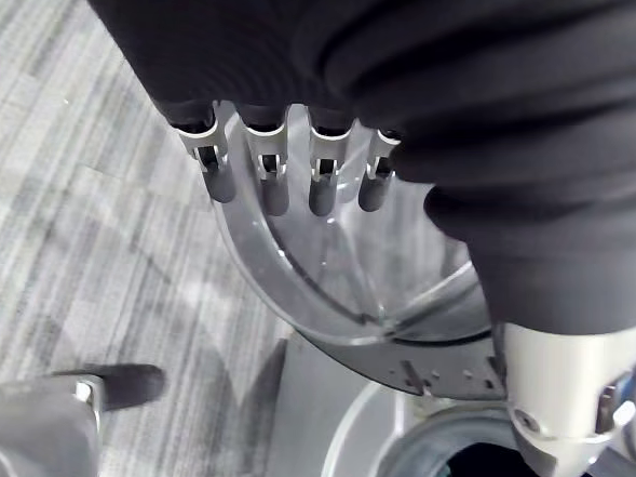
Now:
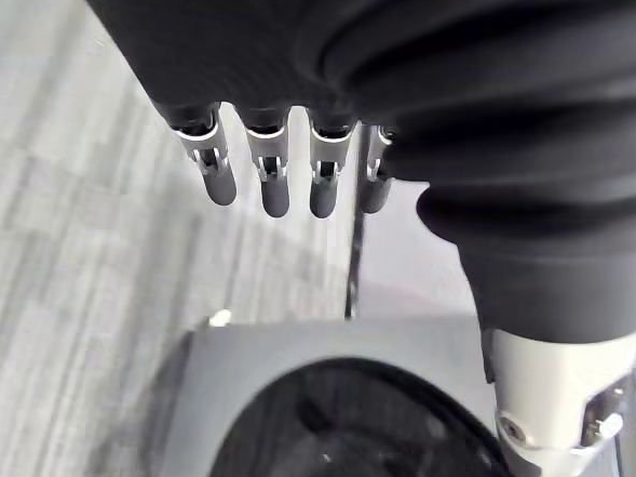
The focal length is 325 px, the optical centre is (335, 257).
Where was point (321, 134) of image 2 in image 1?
on the gripper
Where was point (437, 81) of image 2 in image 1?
on the gripper
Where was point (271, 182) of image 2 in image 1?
on the gripper
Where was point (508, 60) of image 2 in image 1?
on the gripper
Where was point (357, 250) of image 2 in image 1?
hidden
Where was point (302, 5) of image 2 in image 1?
on the gripper
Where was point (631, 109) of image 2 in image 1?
on the gripper
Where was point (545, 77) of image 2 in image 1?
on the gripper
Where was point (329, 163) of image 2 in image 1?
on the gripper
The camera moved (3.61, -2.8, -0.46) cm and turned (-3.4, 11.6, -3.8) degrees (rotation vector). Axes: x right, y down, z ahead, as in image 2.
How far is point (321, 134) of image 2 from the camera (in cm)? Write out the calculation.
In image 1: it moves with the camera, so can't triangulate
Estimated depth ≈ 13.7 cm
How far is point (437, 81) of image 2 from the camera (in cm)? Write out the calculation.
In image 1: it moves with the camera, so can't triangulate
Estimated depth ≈ 5.4 cm
